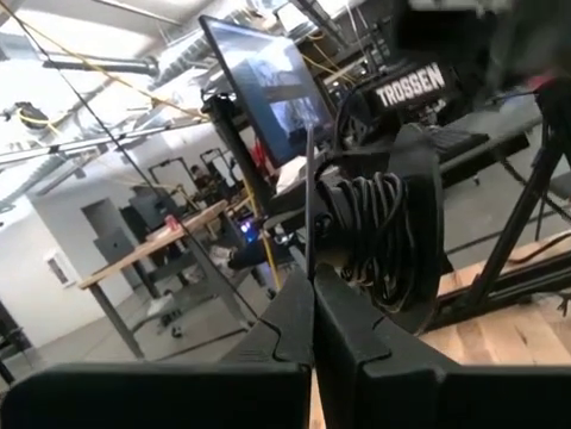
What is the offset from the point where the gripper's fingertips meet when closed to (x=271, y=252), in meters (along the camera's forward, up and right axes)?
(1.120, -0.099, -0.053)

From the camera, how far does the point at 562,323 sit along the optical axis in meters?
0.548

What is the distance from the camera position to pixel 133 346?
3.226 metres

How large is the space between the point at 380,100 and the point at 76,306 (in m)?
5.854

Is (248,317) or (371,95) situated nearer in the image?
(371,95)

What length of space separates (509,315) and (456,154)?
512mm

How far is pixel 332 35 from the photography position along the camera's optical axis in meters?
4.991

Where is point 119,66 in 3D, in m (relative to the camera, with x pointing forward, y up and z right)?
(4.256, 1.651, -1.853)

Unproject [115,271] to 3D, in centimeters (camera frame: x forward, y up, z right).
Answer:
(300.3, -44.6, -133.9)

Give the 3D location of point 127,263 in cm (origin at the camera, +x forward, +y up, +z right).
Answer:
(297.3, -38.5, -123.1)

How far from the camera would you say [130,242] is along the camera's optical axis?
3261 millimetres

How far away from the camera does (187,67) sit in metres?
4.774

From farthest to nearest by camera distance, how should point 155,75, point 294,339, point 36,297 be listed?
point 36,297
point 155,75
point 294,339

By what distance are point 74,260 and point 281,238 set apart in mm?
5004

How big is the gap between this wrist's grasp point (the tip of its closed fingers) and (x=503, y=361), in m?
0.555

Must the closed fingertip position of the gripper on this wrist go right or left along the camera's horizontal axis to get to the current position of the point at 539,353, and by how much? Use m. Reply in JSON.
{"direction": "right", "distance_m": 0.335}

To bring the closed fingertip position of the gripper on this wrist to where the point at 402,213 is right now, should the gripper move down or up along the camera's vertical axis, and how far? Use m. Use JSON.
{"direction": "up", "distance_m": 0.020}

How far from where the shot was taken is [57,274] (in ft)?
17.029

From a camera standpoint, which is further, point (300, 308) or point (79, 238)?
point (79, 238)

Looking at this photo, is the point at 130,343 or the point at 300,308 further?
the point at 130,343

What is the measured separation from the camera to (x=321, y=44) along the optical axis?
5.042m

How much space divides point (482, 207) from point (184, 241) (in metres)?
2.282

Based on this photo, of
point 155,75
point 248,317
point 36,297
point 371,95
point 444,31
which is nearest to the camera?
point 444,31

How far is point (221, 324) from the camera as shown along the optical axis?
3.427 meters

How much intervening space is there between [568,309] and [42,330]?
6114 millimetres

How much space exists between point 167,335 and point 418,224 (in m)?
4.147

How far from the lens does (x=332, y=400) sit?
0.080 metres
